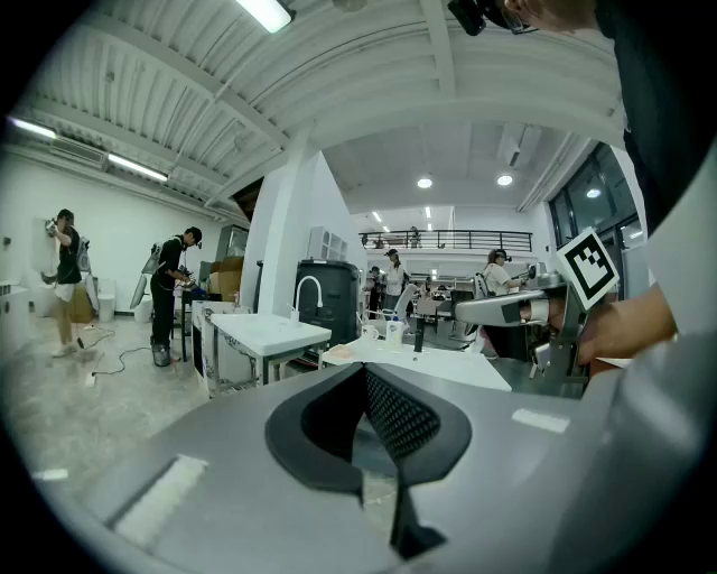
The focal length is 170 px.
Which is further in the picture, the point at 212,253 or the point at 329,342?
the point at 212,253

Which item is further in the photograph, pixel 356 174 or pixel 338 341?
pixel 356 174

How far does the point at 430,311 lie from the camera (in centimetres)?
445.6

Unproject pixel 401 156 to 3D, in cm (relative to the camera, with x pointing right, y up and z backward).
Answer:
(130.0, 420.9, -471.3)

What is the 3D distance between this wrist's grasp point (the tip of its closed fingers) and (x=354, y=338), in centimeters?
164.4

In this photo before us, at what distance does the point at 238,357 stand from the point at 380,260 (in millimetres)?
6058

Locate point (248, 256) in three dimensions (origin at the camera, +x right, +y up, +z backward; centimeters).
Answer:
(-147.0, 36.4, -193.3)

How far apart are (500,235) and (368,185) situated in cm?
563.1

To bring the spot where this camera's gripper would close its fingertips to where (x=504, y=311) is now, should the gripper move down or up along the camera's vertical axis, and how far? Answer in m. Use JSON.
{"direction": "up", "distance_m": 0.026}

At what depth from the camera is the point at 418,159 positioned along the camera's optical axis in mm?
4738

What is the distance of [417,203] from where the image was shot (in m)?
6.123

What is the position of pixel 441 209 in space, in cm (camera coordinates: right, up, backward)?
(328.8, 310.2, -626.0)

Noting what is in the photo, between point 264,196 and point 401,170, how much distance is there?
5.253 m

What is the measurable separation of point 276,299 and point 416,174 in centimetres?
643.5

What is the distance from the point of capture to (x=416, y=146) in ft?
13.726

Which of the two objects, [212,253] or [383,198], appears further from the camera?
[383,198]

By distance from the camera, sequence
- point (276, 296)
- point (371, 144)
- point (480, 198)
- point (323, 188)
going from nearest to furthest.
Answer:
point (276, 296) < point (323, 188) < point (371, 144) < point (480, 198)

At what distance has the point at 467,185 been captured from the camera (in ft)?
17.428

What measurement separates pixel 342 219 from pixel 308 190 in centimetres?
237.6

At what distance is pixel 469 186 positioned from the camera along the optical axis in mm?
5301

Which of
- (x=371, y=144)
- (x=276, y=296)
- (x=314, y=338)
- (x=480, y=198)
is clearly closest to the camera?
(x=314, y=338)

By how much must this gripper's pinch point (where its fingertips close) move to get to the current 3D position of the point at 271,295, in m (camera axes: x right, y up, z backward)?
(-0.759, -0.039, -1.198)

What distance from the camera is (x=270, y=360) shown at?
2.119 feet

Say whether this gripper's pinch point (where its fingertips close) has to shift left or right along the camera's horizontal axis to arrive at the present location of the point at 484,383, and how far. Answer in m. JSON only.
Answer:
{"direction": "right", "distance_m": 0.406}

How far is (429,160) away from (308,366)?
6467mm

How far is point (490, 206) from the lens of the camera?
539.3cm

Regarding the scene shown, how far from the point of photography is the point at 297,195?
143.0 cm
